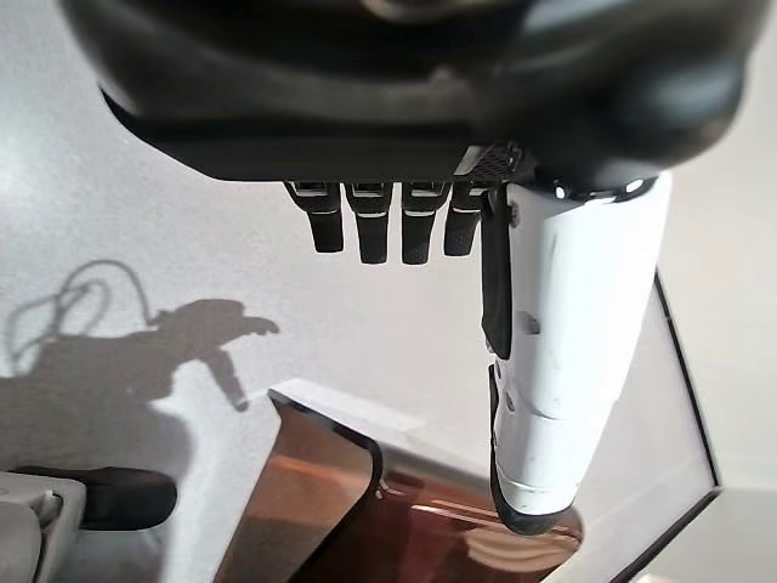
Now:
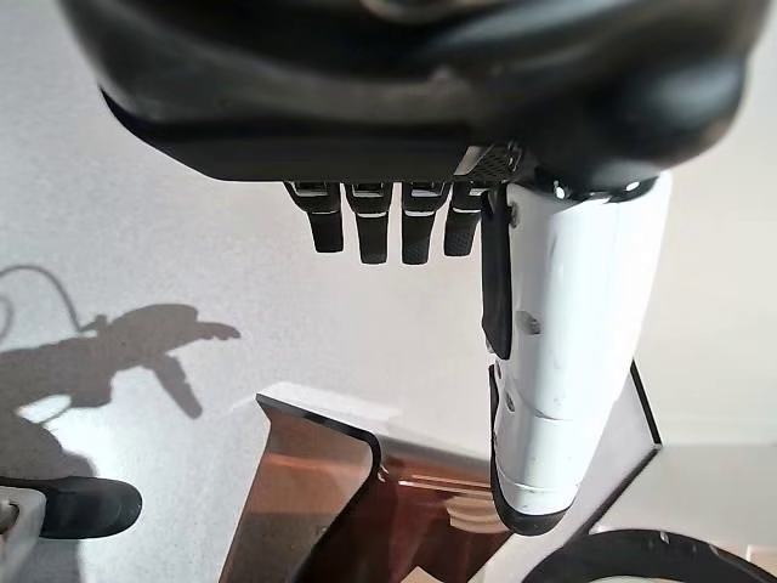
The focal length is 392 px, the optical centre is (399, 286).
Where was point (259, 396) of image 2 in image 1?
[271, 391]
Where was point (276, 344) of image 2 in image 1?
[292, 338]
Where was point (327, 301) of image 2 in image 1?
[350, 297]
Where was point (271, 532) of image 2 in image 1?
[271, 541]
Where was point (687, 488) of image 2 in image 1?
[752, 542]
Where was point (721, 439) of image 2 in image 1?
out of view
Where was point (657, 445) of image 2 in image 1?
[717, 487]
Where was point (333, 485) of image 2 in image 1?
[342, 496]
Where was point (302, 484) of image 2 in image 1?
[310, 491]
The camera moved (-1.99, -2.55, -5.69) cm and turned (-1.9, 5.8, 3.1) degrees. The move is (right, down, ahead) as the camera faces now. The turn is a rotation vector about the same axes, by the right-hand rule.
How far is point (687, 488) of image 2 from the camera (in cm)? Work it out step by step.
Match in image 1: (752, 542)
Lens distortion: small
Corrected for the turn = (752, 542) rotated by (1.9, -5.8, -3.1) degrees = (692, 488)
Disparity in x = 692 - 687 = 5 px, too small to triangulate
Estimated depth: about 121.6 cm
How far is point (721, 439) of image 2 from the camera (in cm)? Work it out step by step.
Match in image 1: out of view, so can't triangulate
Estimated depth: about 133.8 cm
